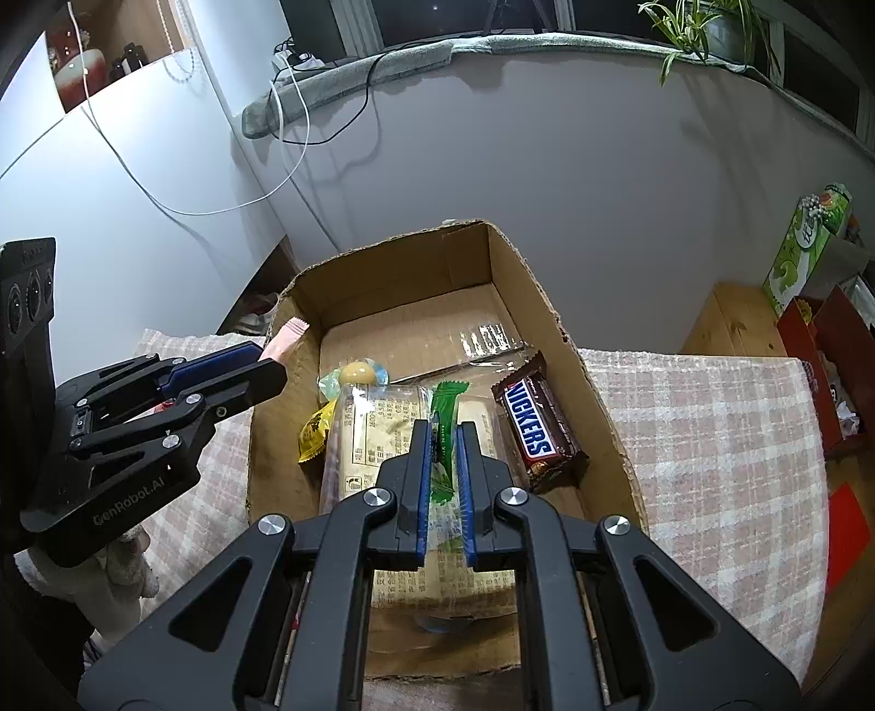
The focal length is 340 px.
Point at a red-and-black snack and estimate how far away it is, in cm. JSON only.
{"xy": [548, 448], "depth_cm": 15.5}
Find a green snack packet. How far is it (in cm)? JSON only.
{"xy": [444, 396], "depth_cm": 12.9}
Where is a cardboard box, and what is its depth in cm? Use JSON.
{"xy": [408, 302], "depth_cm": 27.7}
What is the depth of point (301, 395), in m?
0.216
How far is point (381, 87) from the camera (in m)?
0.404
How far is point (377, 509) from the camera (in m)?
0.073
